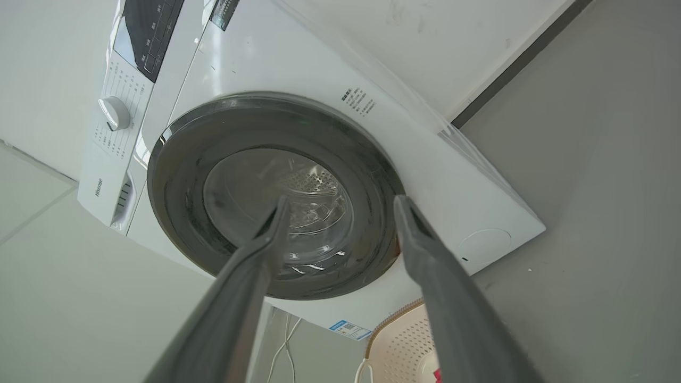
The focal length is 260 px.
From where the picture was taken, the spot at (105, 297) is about 1.028 metres away.
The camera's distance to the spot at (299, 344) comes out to 1.221 metres.
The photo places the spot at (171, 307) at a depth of 1.134 metres.
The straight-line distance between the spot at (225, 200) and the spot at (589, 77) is 0.965 metres.
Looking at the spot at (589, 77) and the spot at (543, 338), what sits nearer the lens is the spot at (543, 338).
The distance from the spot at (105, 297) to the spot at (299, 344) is 0.830 metres.
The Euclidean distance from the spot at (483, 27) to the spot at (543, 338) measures 0.886 metres.
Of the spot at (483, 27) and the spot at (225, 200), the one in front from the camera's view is the spot at (225, 200).
